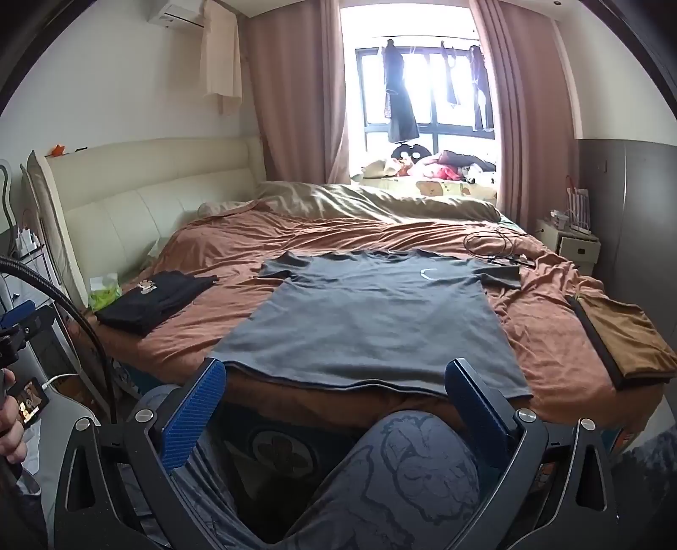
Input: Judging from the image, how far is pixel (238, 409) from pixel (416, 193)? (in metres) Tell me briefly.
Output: The Euclidean distance from pixel (238, 409) to pixel (416, 193) measures 1.81 m.
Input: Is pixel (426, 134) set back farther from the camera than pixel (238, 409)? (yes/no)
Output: Yes
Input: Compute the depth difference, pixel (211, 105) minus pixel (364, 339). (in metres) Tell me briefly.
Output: Relative to the camera, pixel (211, 105) is deeper than pixel (364, 339) by 0.88 m.
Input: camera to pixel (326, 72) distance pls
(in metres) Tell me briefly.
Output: Seen from the camera, pixel (326, 72) lies at a depth of 1.39 m.
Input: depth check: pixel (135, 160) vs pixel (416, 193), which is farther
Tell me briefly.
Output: Of pixel (135, 160) and pixel (416, 193), the camera is farther from pixel (416, 193).
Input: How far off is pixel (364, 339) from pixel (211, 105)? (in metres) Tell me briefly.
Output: The distance separating pixel (211, 105) and pixel (364, 339) is roughly 1.86 m.
